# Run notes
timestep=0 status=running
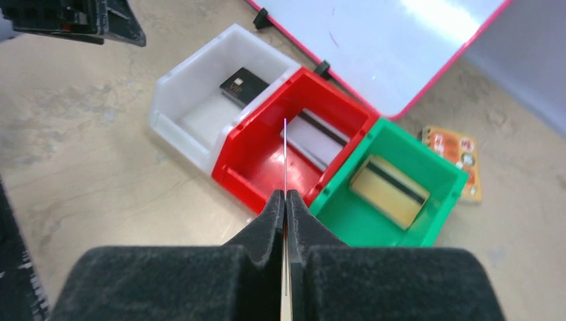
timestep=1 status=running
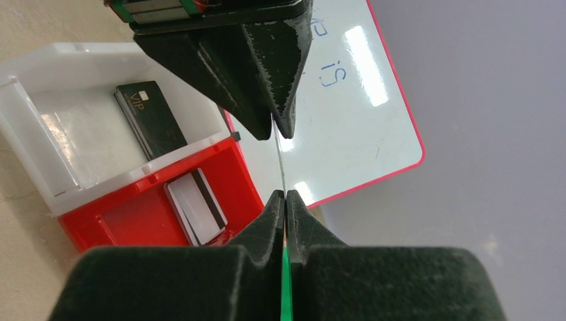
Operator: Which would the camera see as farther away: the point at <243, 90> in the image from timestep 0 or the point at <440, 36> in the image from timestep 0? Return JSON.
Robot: {"estimate": "point at <243, 90> in the image from timestep 0"}
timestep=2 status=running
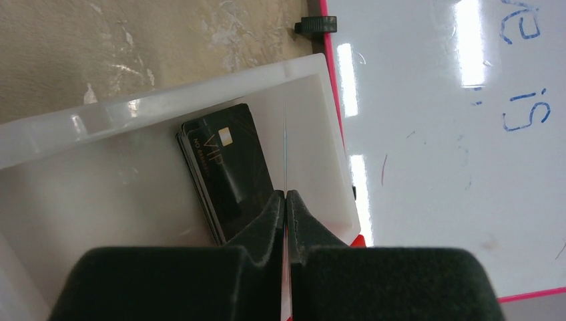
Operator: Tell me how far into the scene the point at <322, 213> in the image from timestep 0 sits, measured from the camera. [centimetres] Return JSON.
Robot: {"estimate_cm": 37.4}
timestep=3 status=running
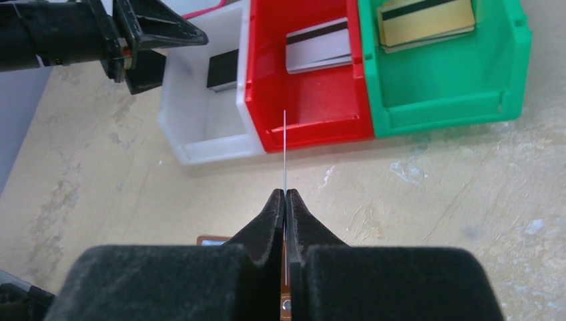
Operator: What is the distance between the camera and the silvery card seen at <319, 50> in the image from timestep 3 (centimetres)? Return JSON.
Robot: {"estimate_cm": 35.1}
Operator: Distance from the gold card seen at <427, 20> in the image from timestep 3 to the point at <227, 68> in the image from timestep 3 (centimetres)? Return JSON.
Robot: {"estimate_cm": 25.4}
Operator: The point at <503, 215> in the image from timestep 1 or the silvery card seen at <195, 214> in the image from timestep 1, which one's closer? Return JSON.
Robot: {"estimate": "silvery card seen at <195, 214> in the image from timestep 1"}
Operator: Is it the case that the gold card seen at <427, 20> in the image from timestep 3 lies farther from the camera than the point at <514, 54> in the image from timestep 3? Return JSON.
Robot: {"estimate": true}
